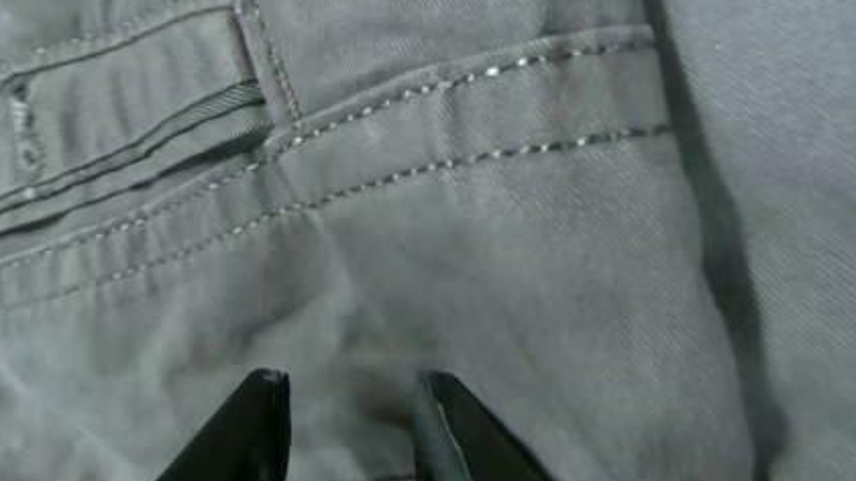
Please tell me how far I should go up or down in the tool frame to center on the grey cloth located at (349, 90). up 3.3 centimetres
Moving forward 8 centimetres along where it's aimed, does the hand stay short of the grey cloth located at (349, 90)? no
